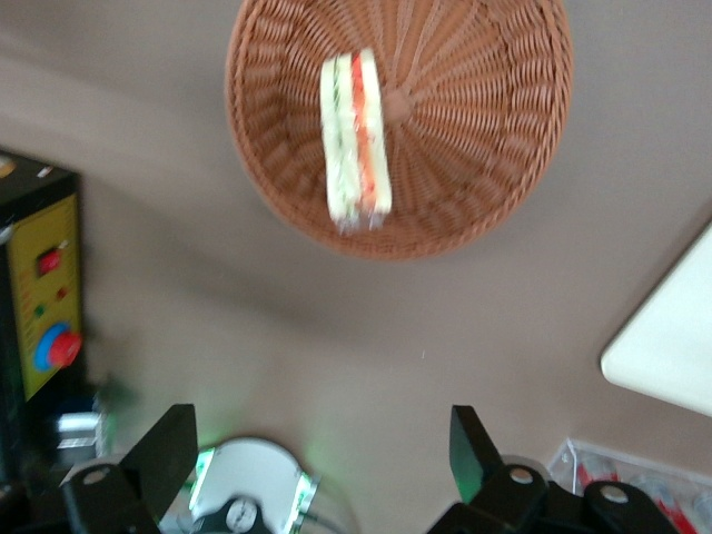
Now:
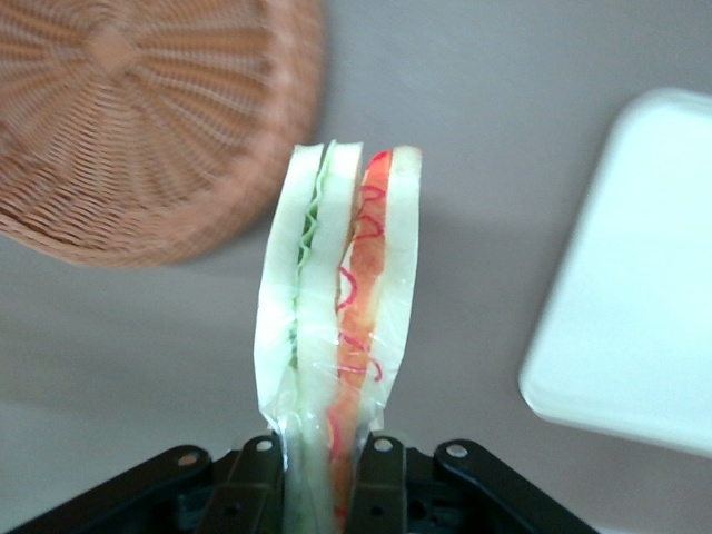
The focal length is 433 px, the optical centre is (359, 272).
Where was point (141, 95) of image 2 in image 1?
[405, 138]
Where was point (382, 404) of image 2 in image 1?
moved
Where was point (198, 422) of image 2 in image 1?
[364, 358]
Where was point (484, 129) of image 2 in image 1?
[634, 194]
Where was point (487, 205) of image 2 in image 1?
[619, 242]
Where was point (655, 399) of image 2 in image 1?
[688, 379]
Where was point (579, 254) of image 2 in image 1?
[670, 282]
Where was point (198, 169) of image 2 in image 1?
[430, 194]
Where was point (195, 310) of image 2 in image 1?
[387, 284]
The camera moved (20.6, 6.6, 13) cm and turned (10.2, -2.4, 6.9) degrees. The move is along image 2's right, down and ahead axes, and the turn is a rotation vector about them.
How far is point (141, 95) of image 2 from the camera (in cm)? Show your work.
Match in image 1: (405, 138)
Lens distortion: small
Corrected for the turn = (405, 138) rotated by (-10.2, 2.4, -6.9) degrees = (410, 213)
Shift in x = 410 − 141 = 269 px
Pixels from centre = 410 − 359 = 51 px
Depth = (focal length × move right − pixels from centre × move ahead) ÷ shift = (433 × 20.6 − 51 × 13) ÷ 269 = (8919.8 − 663) ÷ 269 = 8256.8 ÷ 269 = 30.7 cm
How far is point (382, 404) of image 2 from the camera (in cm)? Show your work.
Match in image 1: it moved, so can't triangulate
Estimated depth ≈ 12.0 cm
